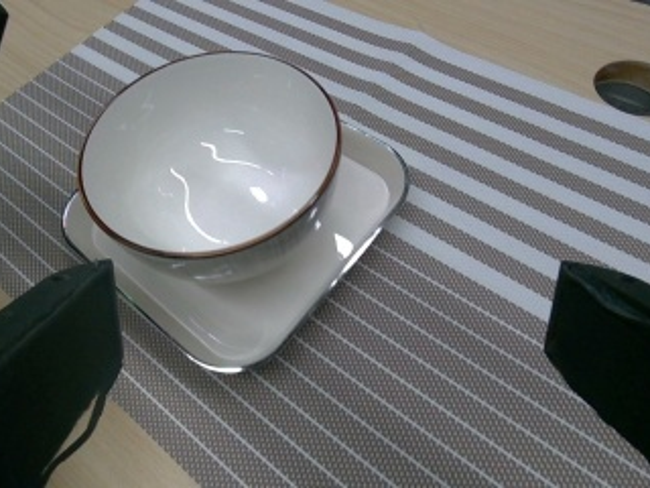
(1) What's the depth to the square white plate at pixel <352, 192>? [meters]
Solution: 0.254m.
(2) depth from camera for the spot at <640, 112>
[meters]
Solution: 0.288m.
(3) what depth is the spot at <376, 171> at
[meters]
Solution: 0.257m.
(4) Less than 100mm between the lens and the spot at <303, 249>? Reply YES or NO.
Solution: NO.
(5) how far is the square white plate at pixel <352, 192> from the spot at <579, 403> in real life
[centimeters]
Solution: 14.8cm.
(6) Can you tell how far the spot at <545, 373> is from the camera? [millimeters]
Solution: 205mm.
